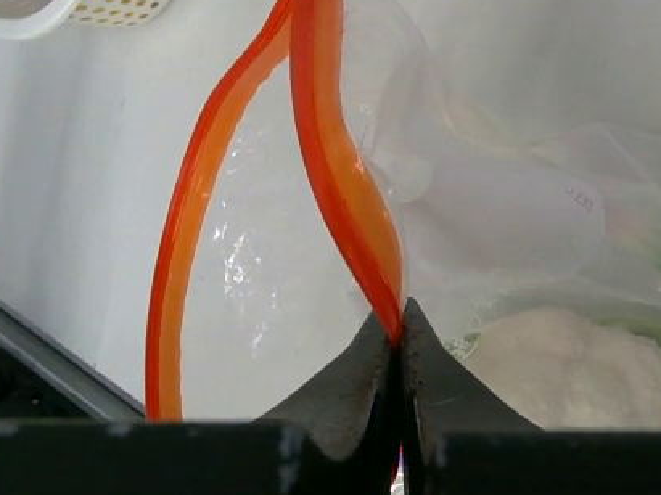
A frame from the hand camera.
[request] Which one is more distant from the lens: the zipper at (x=335, y=164) or pixel (x=481, y=177)?
[reply] I'd go with pixel (x=481, y=177).
[request] Which one is more distant from the lens: pixel (x=330, y=203) or pixel (x=597, y=211)?
[reply] I'd go with pixel (x=597, y=211).
[request] Which one is more distant from the lens: pixel (x=277, y=119) or pixel (x=562, y=320)?
[reply] I'd go with pixel (x=277, y=119).
[request] Which one is more distant from the lens: pixel (x=587, y=214) or pixel (x=31, y=198)?
[reply] I'd go with pixel (x=31, y=198).
[request] In the actual world, pixel (x=562, y=320) is how far from the zipper at (x=335, y=164)?
[reply] Around 19.1 centimeters, point to point.
